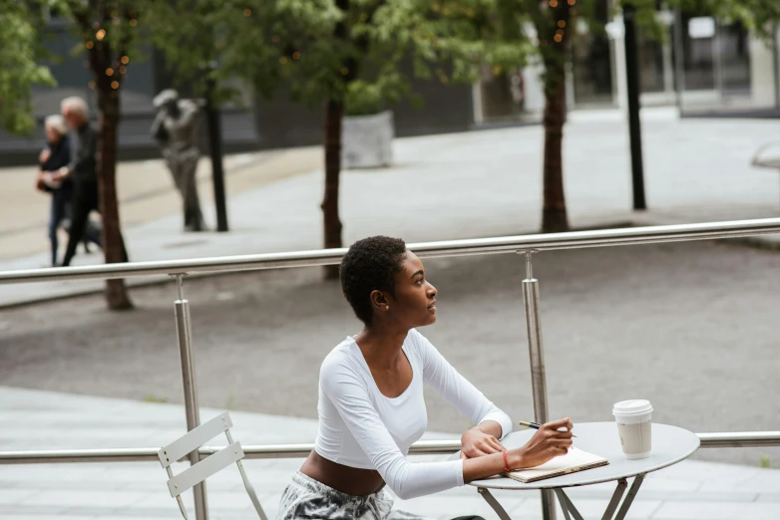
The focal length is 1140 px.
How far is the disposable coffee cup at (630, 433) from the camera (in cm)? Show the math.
Opposite edges: (632, 399), (632, 459)
Real size ≈ 16.7 cm
Size in the image = 459 - 399 = 60 px
Distance from the camera = focal length * real size / size in the image = 1140 * 16.7 / 60 = 317.3 cm
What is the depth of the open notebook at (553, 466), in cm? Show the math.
Opposite edges: (508, 477), (600, 456)
Real size ≈ 25.9 cm
Size in the image = sqrt((600 - 508)^2 + (477 - 456)^2) = 94 px
Distance from the camera = focal length * real size / size in the image = 1140 * 25.9 / 94 = 314.1 cm
